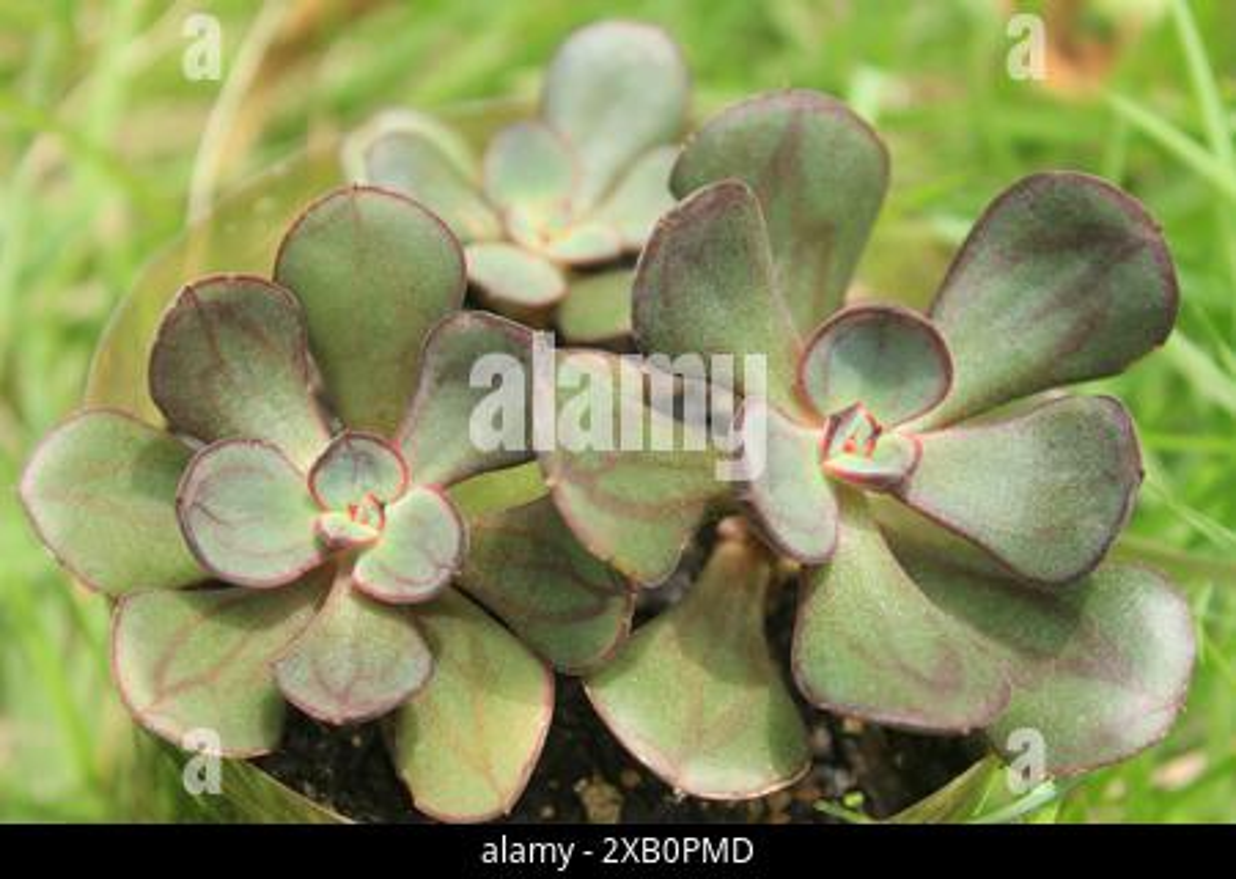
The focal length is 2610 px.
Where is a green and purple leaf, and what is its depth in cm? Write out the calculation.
Position in the image: (707, 688)
Endpoints: (710, 797), (718, 545)
Span in pixels = sqrt((718 - 710)**2 + (797 - 545)**2) = 252 px
True span ~ 4.1 cm
Depth = focal length * true span / span in pixels = 2610 * 4.1 / 252 = 42.5 cm
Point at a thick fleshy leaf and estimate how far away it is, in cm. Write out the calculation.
Position in the image: (1075, 657)
Endpoints: (907, 567), (1179, 704)
Span in pixels = sqrt((1179 - 907)**2 + (704 - 567)**2) = 305 px
True span ~ 5.0 cm
Depth = focal length * true span / span in pixels = 2610 * 5.0 / 305 = 42.8 cm
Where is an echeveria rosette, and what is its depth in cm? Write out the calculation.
Position in the image: (910, 454)
Endpoints: (789, 92), (1053, 773)
Span in pixels = sqrt((1053 - 789)**2 + (773 - 92)**2) = 730 px
True span ~ 12.1 cm
Depth = focal length * true span / span in pixels = 2610 * 12.1 / 730 = 43.3 cm
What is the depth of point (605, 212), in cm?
49.5
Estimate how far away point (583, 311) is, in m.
0.474
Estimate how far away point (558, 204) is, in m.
0.494
